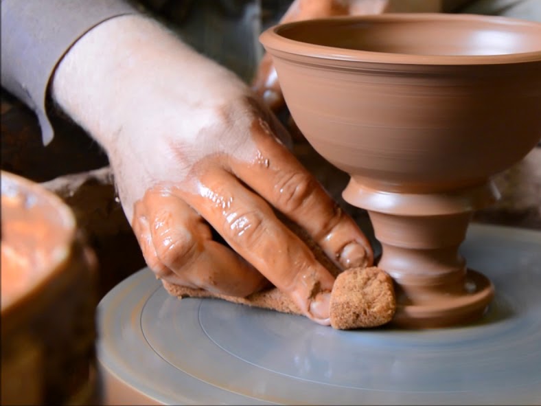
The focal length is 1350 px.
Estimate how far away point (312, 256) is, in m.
0.630
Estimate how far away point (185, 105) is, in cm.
66.1
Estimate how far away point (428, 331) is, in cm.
62.8
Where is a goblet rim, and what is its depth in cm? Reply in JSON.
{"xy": [420, 60], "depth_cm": 56.1}
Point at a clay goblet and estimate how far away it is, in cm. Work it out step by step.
Position in the image: (423, 130)
Endpoints: (407, 16), (452, 322)
Span in the image = √((452 - 407)² + (322 - 16)²) = 309 px
Physical span ≈ 13.8 cm
Distance from the camera = focal length · physical span / span in the image = 1350 · 13.8 / 309 = 60.3 cm
